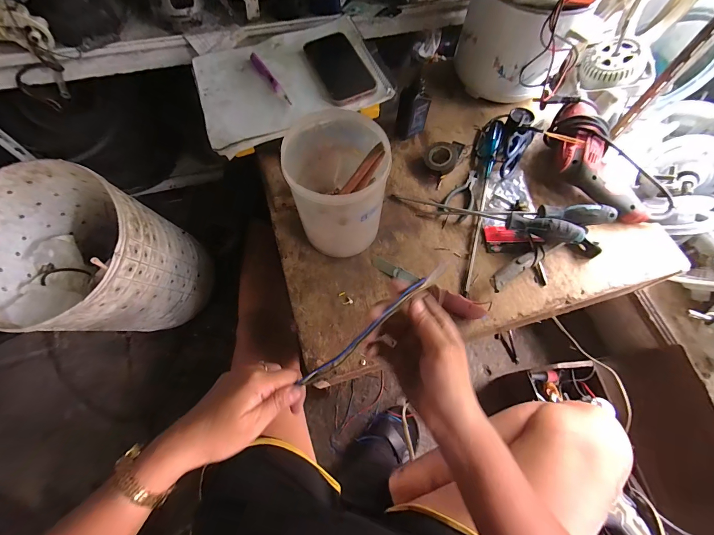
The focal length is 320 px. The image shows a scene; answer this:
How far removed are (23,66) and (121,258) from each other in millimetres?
459

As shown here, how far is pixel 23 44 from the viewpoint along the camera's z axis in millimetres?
543

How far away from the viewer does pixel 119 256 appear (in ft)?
1.500

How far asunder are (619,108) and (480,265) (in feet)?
1.776

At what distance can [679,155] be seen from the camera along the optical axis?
66.4cm

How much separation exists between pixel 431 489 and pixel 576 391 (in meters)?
0.385

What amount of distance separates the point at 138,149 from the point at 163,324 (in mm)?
459

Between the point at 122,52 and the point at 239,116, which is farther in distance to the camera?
the point at 122,52

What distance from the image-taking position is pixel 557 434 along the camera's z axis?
0.453 m

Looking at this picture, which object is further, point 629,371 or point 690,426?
point 629,371

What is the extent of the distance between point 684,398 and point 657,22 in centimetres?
88.3

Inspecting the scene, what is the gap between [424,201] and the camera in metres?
0.569

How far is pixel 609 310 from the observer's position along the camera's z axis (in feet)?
2.246

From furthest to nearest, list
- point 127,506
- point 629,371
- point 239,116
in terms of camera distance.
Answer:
1. point 629,371
2. point 239,116
3. point 127,506

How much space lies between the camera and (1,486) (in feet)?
2.058

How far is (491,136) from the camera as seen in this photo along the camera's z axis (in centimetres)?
61.4

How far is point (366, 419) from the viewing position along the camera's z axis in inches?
28.24

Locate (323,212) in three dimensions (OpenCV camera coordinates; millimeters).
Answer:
(-41, -68, 389)

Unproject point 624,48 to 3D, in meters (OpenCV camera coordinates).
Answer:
(0.560, -0.460, 0.663)

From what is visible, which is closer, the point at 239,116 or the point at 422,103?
the point at 239,116

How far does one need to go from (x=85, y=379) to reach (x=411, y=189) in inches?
33.17

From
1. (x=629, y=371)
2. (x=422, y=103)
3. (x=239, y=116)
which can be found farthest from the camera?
(x=629, y=371)

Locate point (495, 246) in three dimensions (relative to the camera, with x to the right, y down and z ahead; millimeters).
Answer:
(234, -35, 533)
